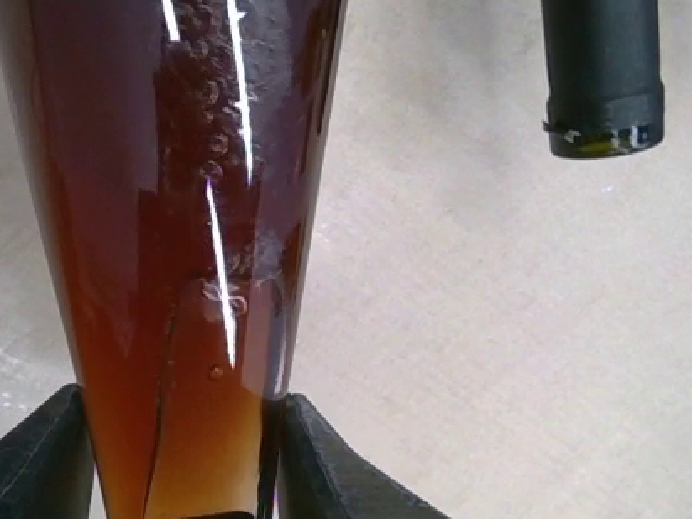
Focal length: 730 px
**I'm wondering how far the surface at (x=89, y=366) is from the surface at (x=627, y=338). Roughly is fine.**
11 inches

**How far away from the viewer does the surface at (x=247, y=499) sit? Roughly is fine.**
5 inches

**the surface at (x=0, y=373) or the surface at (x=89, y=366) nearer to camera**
the surface at (x=89, y=366)

